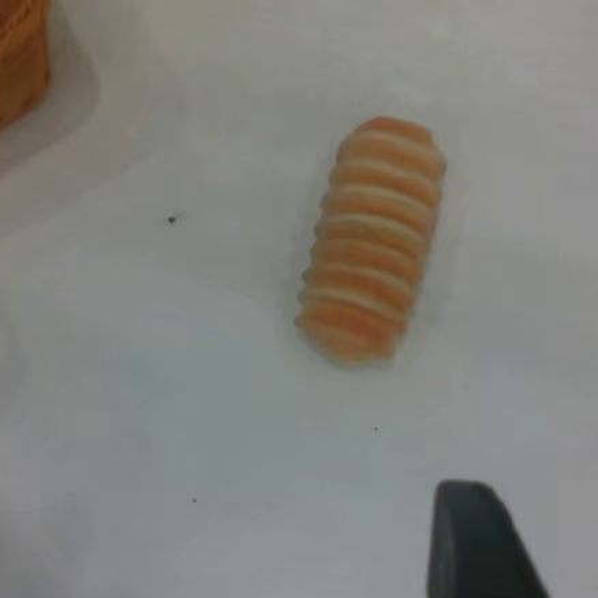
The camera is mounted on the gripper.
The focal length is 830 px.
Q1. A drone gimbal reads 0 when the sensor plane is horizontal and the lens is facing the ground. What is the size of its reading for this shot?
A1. About 25°

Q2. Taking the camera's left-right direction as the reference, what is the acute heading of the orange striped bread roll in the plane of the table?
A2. About 76°

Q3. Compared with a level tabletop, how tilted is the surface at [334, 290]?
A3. About 14°

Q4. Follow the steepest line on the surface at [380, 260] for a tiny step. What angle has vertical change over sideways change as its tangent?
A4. About 13°

